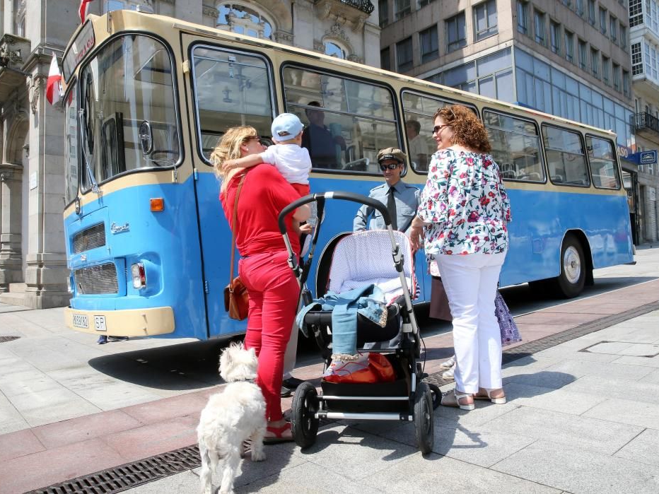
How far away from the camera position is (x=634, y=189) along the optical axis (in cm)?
3864

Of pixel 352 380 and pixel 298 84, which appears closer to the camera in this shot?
pixel 352 380

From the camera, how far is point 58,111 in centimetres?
1414

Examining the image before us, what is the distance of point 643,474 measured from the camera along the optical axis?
8.32 ft

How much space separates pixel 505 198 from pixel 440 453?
1.81 meters

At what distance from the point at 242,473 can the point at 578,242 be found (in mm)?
8648

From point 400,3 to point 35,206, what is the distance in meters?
24.5

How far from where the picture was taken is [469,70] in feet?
88.8

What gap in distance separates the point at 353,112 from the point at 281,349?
3.89 meters

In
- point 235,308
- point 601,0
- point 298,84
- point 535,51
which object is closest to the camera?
point 235,308

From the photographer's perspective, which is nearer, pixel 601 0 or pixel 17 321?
pixel 17 321

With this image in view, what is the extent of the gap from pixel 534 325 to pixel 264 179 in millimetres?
4868

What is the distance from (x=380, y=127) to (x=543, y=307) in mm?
4206

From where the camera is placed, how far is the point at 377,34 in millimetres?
21163

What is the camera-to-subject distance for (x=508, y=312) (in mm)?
4368

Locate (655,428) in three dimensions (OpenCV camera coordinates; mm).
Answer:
(1843, 1029, 3092)

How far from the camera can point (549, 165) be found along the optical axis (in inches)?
364

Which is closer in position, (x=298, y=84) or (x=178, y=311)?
(x=178, y=311)

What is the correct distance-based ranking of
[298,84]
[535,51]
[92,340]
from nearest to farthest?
1. [298,84]
2. [92,340]
3. [535,51]

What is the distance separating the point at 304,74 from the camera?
5.93 m

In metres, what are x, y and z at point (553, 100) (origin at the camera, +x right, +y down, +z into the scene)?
(11.40, -7.47, 27.75)

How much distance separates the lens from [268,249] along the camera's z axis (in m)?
3.25

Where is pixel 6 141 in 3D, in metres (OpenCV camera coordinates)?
(-10.26, -3.34, 17.43)
